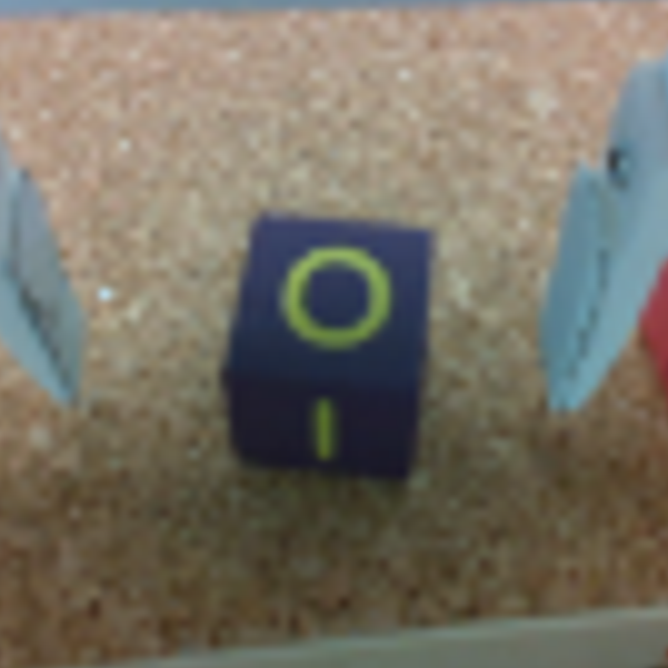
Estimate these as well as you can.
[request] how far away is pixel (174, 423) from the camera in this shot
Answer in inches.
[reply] Pixel (174, 423) sits about 8.2 inches away.
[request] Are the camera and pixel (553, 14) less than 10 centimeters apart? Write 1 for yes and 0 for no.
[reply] 0
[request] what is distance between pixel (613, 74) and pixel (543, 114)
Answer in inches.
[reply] That's roughly 0.9 inches.
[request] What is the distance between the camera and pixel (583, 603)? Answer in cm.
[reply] Somewhere near 18.8 centimeters.
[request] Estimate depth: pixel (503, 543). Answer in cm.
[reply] Estimated at 19.4 centimeters.
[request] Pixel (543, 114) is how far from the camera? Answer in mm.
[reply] It's roughly 256 millimeters from the lens.
